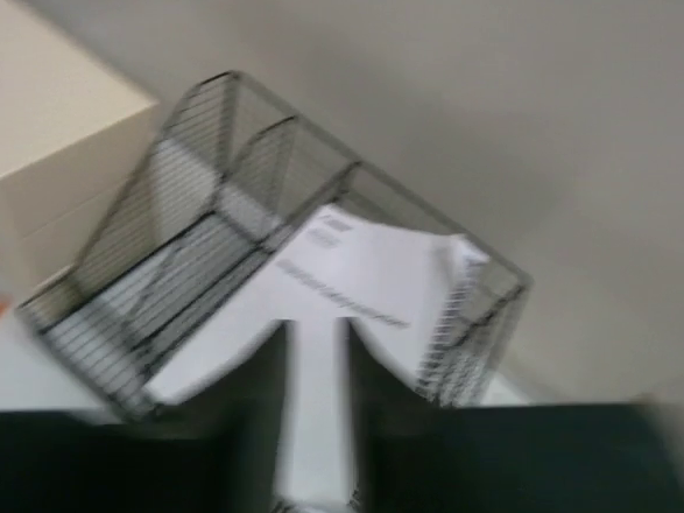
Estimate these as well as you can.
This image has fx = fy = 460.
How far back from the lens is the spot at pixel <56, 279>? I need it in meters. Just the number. 0.499
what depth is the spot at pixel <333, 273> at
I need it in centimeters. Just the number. 42.2
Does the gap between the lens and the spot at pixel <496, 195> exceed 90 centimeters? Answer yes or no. no
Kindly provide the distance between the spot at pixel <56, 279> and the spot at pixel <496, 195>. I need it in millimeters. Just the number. 501
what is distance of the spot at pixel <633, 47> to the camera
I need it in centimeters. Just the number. 38.1
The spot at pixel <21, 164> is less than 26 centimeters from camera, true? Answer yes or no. no
